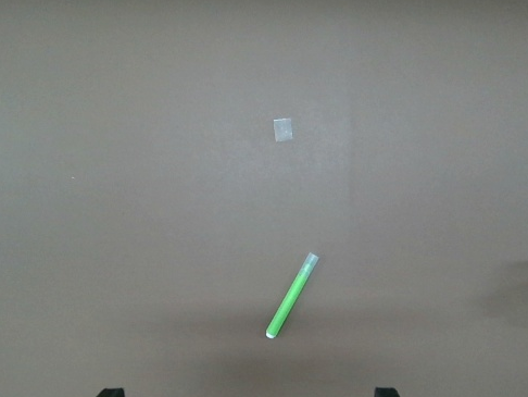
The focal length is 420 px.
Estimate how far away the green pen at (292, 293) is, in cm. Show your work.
Physical size ≈ 13.1 cm
Endpoints: (268, 337), (314, 255)
Apparent size = sqrt((314 - 268)^2 + (337 - 255)^2) = 94 px
Distance from the camera = focal length * physical size / apparent size = 420 * 13.1 / 94 = 58.5 cm
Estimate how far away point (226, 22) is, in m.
0.567
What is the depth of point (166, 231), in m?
0.588
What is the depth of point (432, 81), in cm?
56.3
